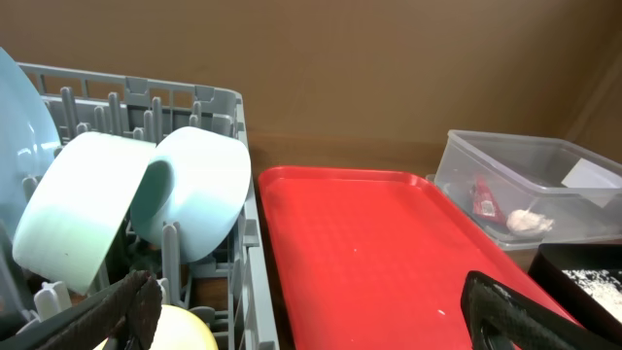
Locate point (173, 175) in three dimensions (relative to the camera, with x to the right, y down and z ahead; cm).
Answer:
(-10.7, 0.0, 24.4)

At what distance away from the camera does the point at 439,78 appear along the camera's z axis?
680mm

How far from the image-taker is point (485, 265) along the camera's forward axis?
0.400m

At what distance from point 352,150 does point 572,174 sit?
1.423 feet

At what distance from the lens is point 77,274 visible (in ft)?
0.623

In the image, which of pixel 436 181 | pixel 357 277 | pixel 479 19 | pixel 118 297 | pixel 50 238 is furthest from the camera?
pixel 479 19

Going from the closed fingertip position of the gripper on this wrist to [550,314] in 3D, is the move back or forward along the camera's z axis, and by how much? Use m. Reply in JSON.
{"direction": "back", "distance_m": 0.028}

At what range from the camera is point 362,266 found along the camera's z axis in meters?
0.353

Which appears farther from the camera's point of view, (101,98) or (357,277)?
(101,98)

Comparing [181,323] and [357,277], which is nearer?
[181,323]

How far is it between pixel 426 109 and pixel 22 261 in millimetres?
712

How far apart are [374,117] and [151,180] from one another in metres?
0.532

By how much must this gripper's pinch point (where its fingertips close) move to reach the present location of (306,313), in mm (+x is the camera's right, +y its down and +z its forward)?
(-4, 92, 192)

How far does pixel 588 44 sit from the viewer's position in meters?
0.737

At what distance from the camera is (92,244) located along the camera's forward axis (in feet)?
0.611

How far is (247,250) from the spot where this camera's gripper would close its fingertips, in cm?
14.3

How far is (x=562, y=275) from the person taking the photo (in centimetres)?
35.5

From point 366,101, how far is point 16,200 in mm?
573

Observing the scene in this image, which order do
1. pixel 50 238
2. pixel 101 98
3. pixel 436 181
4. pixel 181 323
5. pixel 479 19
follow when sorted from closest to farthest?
pixel 181 323 < pixel 50 238 < pixel 101 98 < pixel 436 181 < pixel 479 19

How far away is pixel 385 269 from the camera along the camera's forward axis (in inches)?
14.06

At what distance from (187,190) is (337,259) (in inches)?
7.53

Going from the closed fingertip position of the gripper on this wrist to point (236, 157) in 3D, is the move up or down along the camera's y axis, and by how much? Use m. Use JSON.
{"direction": "up", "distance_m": 0.049}

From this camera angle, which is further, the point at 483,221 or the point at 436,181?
the point at 436,181

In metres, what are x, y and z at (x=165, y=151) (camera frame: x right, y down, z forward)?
(-0.124, -0.021, 0.267)

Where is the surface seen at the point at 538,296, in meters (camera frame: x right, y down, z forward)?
(0.259, 0.137, 0.355)

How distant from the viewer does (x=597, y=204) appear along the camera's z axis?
1.464ft

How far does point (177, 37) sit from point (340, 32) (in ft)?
0.925
